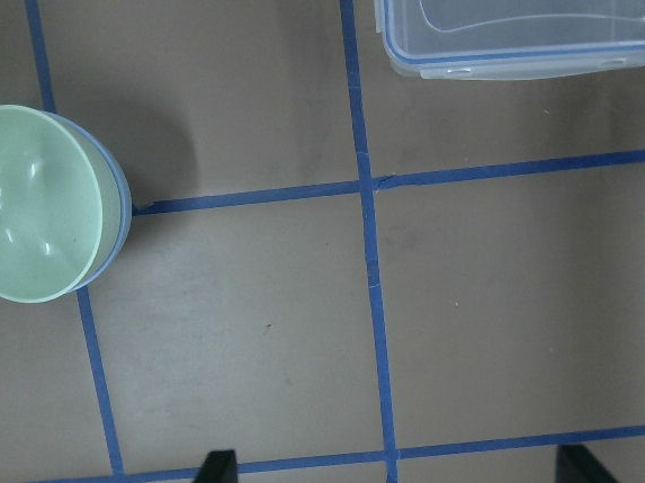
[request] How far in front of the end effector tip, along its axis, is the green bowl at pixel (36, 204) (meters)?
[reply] 0.268
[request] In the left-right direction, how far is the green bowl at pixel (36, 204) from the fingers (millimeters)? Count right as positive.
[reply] -268
